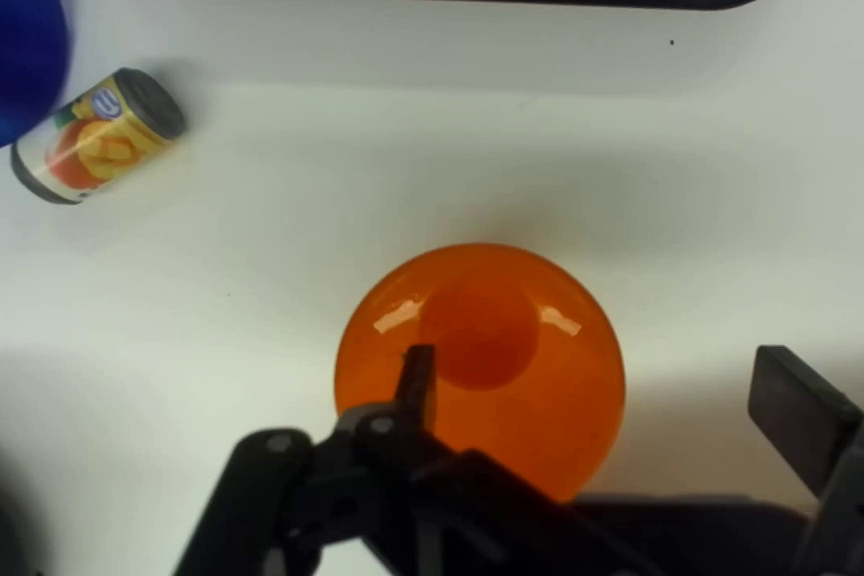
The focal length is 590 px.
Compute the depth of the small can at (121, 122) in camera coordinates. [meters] 0.200 meters
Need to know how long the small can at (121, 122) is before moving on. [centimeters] 5.7 centimeters
